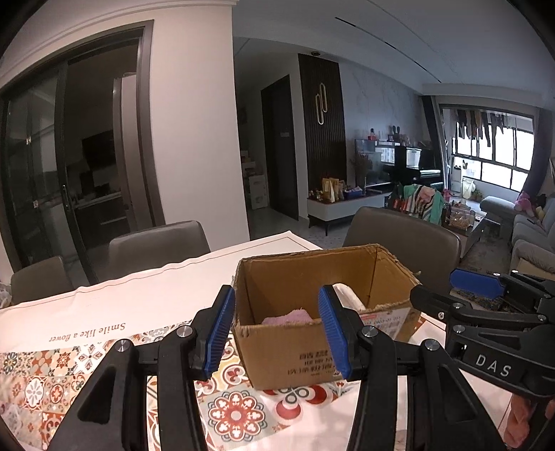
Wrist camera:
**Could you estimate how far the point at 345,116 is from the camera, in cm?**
271.8

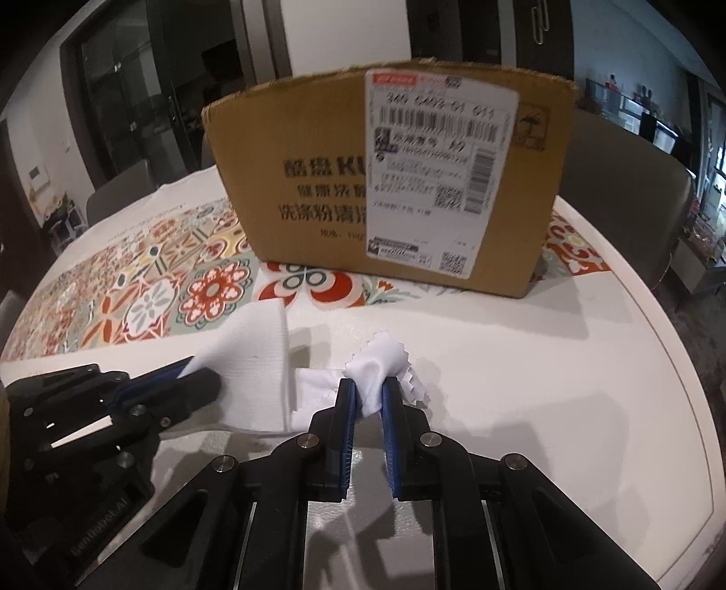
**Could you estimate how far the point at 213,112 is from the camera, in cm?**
13.0

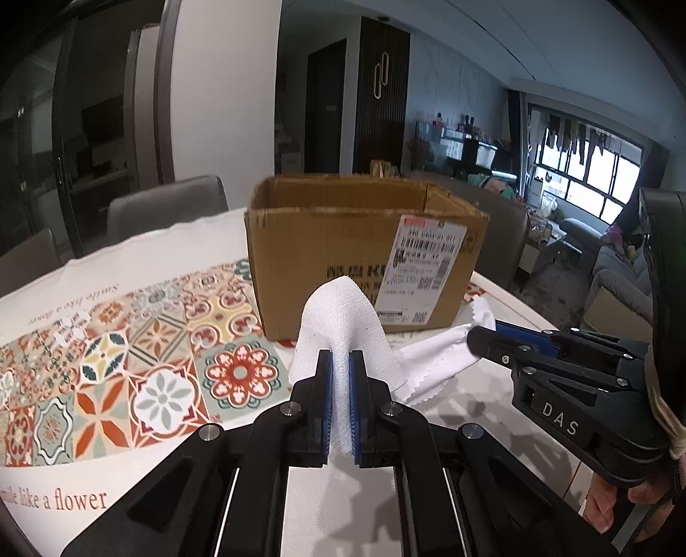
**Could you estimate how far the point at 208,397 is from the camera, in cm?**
21.7

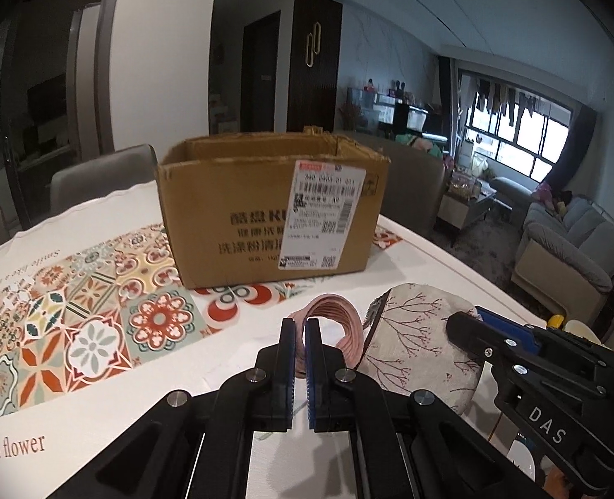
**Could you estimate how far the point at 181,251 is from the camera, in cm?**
24.2

